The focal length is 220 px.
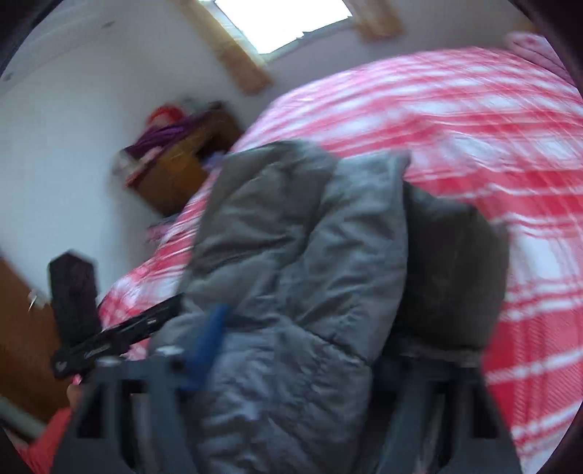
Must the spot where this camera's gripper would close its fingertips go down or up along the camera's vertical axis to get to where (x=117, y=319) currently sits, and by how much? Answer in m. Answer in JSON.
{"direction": "down", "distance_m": 0.134}

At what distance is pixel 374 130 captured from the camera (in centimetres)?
34.1

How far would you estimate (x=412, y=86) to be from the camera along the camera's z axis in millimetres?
397

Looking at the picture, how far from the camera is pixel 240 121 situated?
85.24 inches

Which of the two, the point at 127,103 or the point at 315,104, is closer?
the point at 315,104

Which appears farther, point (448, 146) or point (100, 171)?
point (100, 171)

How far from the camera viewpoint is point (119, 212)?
155.0 cm

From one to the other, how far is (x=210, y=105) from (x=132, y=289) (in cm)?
219.0

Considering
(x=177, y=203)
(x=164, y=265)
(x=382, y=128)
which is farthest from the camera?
(x=177, y=203)

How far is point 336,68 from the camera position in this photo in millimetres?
1481

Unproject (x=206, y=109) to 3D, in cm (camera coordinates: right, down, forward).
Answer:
(-77.5, -137.8, 180.2)

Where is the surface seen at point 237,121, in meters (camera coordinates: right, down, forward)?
(-0.523, -1.404, 2.143)

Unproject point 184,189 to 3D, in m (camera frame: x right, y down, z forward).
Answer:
(-0.770, -0.458, 1.548)

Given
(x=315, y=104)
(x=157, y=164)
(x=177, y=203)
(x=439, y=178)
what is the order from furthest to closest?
(x=177, y=203), (x=157, y=164), (x=315, y=104), (x=439, y=178)

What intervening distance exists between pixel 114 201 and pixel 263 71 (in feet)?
5.861

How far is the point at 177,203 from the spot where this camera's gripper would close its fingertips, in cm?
183.3

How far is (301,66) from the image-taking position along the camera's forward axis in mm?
1544

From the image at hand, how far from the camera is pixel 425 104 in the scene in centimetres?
31.3

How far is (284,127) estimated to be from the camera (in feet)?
2.035

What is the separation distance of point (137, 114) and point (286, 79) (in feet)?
5.196

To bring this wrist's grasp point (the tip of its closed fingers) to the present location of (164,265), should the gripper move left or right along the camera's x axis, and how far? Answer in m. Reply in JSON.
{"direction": "left", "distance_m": 0.254}

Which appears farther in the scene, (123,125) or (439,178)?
(123,125)

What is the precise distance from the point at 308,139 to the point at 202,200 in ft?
1.024

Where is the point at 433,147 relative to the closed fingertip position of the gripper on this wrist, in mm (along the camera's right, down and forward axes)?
(205, -178, 107)

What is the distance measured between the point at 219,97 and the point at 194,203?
2077mm

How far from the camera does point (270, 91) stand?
1.820 metres

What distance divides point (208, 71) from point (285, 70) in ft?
2.696
